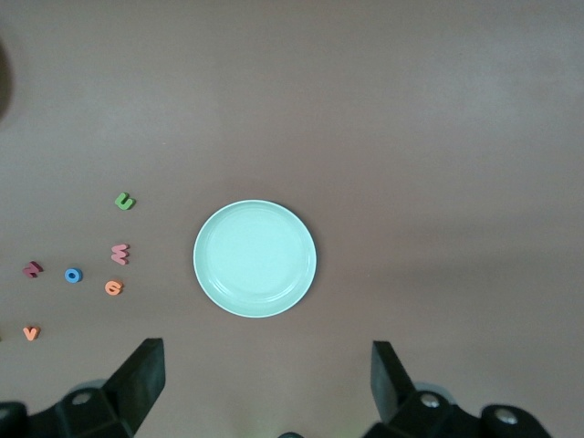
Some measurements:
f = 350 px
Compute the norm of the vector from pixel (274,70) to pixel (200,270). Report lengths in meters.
0.338
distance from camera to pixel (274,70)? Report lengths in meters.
0.540
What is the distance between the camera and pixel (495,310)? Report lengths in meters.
0.609
